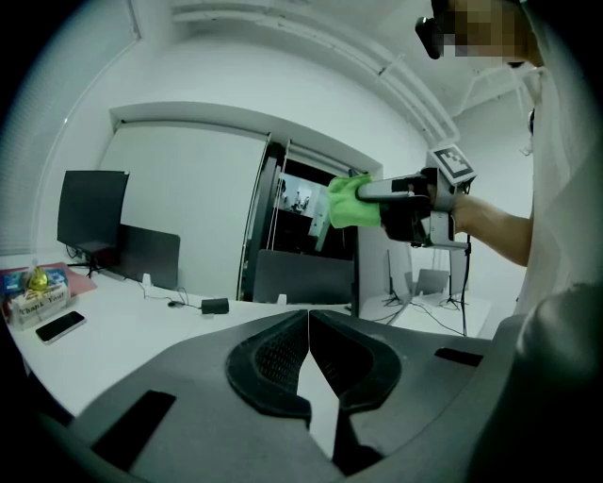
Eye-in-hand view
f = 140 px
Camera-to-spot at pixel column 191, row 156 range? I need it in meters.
0.646 m

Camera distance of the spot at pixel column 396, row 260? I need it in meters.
0.407 m

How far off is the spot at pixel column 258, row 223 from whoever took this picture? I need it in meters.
0.877 m

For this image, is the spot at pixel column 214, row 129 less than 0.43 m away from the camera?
no

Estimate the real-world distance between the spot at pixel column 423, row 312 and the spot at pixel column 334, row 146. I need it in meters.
1.203 m

